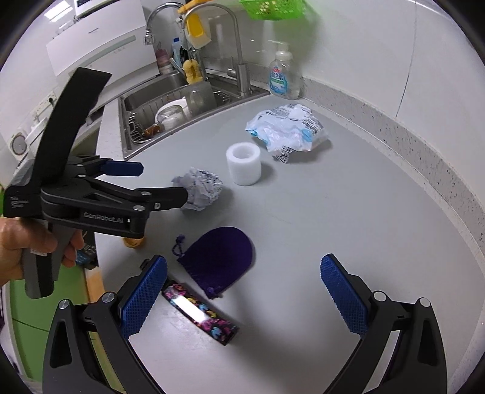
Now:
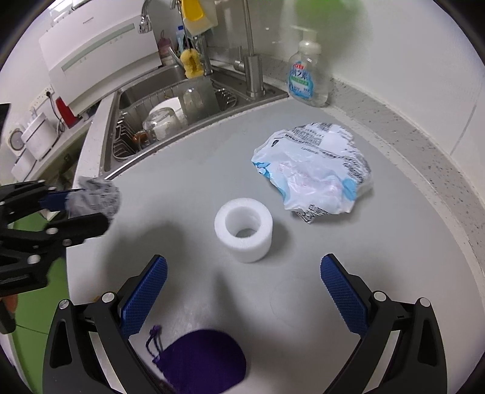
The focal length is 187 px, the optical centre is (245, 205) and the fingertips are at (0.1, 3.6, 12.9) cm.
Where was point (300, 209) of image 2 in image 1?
[277, 150]
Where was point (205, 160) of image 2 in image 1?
[211, 136]
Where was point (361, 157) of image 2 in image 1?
[315, 119]
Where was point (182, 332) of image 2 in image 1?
[202, 234]
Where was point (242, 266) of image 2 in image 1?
[243, 187]
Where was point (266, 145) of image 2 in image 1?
[254, 119]
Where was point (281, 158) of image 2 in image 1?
[263, 124]
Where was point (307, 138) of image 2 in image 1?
[280, 113]
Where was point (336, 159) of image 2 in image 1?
[298, 121]
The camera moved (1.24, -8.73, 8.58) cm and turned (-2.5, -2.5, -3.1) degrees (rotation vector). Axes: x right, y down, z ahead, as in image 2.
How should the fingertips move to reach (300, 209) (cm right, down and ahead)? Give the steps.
Same point in image 1: (277, 150)
Lens distortion: small
Without the rotation = (277, 150) rotated by (2.5, 2.5, 3.1) degrees = (289, 143)
Disparity in y = 143 − 209 = -66 px
Pixels from centre = 143 − 205 = -62 px
Depth = (focal length × move down − pixels from centre × move ahead) / disparity = (187 × (-8.73) − (-62) × 8.58) / (-66) = (-1632.51 − (-531.96)) / (-66) = -1100.55 / (-66) = 16.7 cm
Right of the camera ≈ 5.1 cm
Down from the camera ≈ 0.4 cm
Offset = (right, down, depth) − fingertips = (5.1, 0.4, 16.7) − (0.1, 3.6, 12.9) = (5.0, -3.2, 3.8) cm
Between the fingers? no
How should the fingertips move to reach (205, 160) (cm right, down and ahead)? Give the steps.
Same point in image 1: (211, 136)
Lens distortion: too large to triangulate
Estimated depth ≈ 23.6 cm
Right of the camera ≈ -5.2 cm
Down from the camera ≈ -5.8 cm
Offset = (right, down, depth) − fingertips = (-5.2, -5.8, 23.6) − (0.1, 3.6, 12.9) = (-5.3, -9.4, 10.7) cm
Between the fingers? no
